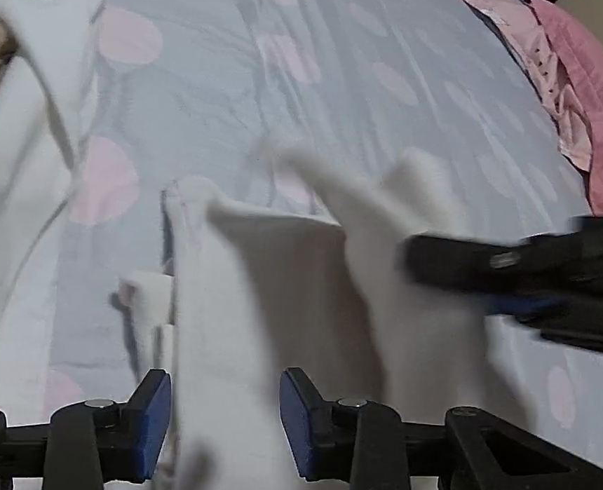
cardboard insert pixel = not in frame
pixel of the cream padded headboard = not in the image
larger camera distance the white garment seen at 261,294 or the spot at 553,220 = spot at 553,220
